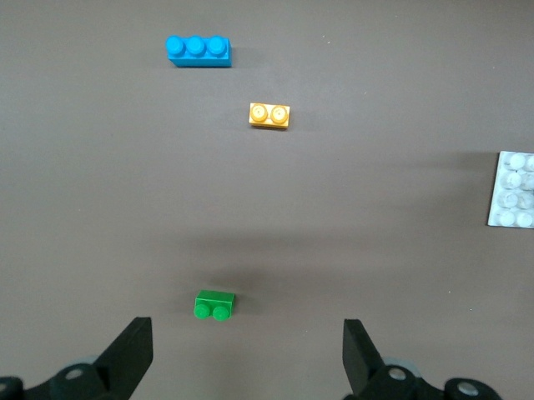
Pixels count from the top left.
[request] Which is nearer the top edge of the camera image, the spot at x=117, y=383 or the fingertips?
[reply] The fingertips
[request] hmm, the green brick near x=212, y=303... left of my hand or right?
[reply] Left
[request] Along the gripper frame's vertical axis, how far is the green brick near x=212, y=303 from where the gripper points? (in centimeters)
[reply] 14.0 cm down
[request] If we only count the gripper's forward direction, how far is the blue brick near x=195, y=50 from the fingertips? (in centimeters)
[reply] 33.8 cm
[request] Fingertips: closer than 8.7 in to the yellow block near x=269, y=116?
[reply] No
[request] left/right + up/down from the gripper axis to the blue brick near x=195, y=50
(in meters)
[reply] 0.100 m left, then 0.262 m up
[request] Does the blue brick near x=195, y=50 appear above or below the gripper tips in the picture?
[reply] Above
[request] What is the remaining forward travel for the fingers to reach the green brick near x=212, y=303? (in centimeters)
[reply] 37.0 cm
